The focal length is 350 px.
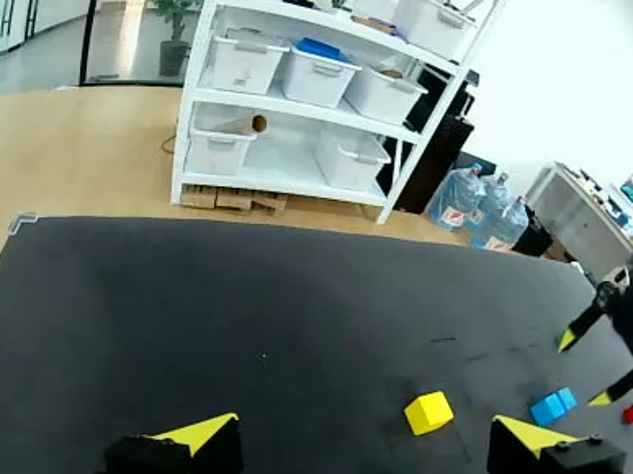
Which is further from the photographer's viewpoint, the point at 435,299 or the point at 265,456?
the point at 435,299

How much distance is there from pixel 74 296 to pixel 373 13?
181.7cm

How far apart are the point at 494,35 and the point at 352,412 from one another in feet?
7.495

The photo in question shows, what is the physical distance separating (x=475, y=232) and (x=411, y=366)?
1975 millimetres

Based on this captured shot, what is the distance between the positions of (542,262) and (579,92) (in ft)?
7.368

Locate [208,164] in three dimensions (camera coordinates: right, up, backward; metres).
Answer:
(-0.489, 0.338, -1.487)

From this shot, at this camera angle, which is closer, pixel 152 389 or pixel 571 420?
pixel 152 389

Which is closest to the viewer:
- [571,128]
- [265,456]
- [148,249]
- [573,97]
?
[265,456]

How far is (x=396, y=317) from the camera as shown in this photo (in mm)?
389

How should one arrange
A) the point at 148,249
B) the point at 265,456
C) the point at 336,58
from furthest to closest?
the point at 336,58 > the point at 148,249 > the point at 265,456

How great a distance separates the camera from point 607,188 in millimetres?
2204

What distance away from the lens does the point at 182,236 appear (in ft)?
1.260

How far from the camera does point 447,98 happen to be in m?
1.458

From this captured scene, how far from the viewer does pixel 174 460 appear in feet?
0.205

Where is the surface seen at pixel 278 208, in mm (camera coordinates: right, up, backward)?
(-183, 141, -1668)

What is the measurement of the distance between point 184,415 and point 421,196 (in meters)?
1.975

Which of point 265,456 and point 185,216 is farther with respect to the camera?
point 185,216

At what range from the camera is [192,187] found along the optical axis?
157.7 cm

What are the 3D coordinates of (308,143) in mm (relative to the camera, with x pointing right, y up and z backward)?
(-57, 553, -1974)

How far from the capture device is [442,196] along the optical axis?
2069mm

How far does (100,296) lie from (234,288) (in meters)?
0.142

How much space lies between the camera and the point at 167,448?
6.7 cm

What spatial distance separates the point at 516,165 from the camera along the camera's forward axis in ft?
7.592
